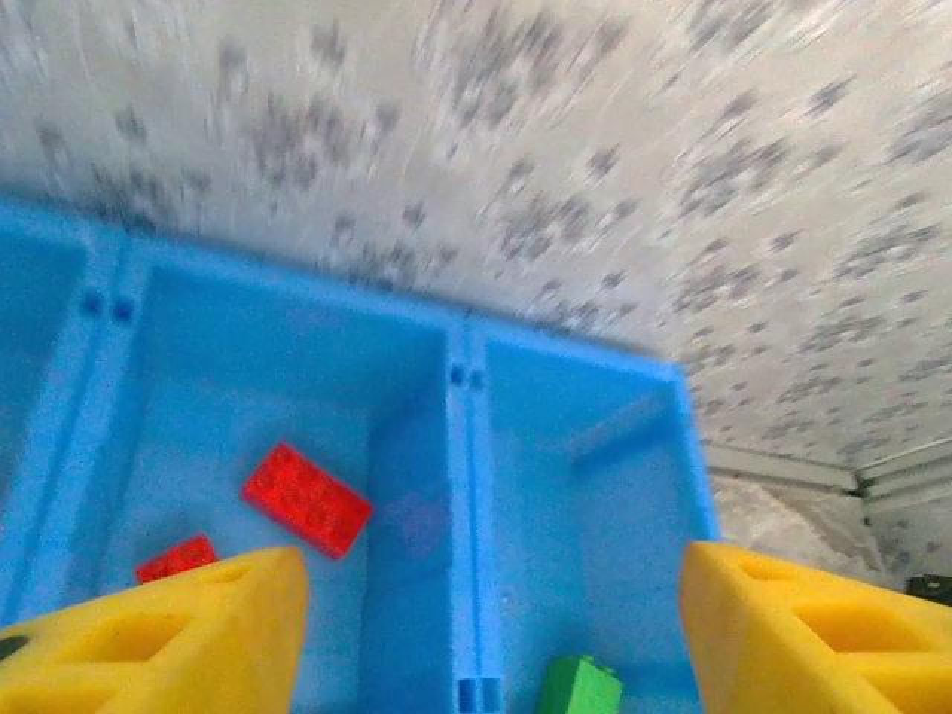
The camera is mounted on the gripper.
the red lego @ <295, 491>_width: 3.4 cm
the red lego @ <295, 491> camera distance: 30.9 cm
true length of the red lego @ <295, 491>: 6.3 cm
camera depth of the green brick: 32.2 cm
